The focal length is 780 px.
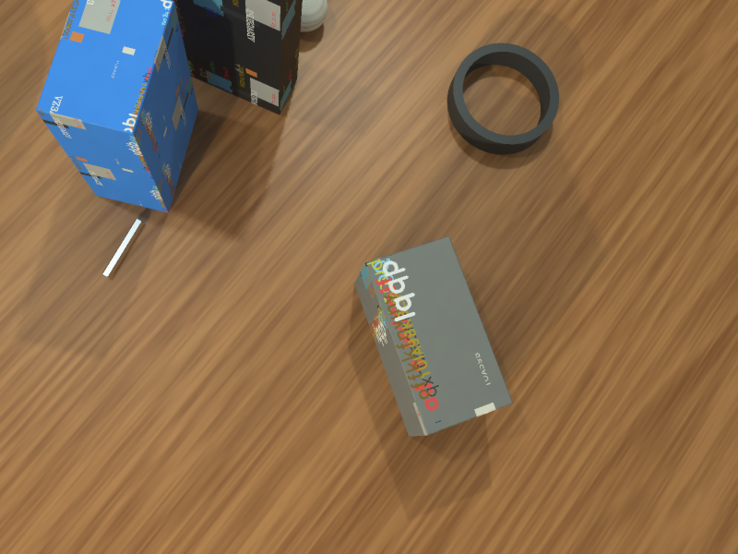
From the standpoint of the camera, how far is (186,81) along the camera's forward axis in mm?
577

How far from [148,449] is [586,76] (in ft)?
1.598

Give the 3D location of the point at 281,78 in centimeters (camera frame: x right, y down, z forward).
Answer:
(-6.6, -15.1, 59.3)

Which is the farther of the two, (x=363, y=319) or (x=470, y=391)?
(x=363, y=319)

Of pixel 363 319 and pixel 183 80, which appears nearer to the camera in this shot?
pixel 183 80

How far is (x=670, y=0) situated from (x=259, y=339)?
489 millimetres

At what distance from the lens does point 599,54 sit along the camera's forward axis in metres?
0.703

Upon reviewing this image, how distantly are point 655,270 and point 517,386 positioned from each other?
160 millimetres

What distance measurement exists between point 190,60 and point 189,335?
0.718ft

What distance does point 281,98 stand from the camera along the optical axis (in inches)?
24.80

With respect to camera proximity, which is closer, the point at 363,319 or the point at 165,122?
the point at 165,122

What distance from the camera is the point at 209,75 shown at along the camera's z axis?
2.079 ft

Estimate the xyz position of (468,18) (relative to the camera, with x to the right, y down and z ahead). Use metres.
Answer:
(0.088, -0.231, 0.695)

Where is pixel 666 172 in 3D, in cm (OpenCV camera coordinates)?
(26.2, -9.2, 68.7)

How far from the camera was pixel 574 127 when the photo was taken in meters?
0.685

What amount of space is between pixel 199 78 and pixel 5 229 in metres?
0.195

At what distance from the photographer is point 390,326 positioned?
21.67 inches

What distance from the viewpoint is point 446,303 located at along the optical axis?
22.00 inches

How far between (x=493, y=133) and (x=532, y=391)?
8.43 inches

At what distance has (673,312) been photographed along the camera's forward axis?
660 millimetres

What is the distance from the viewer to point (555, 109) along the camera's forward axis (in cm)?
65.9
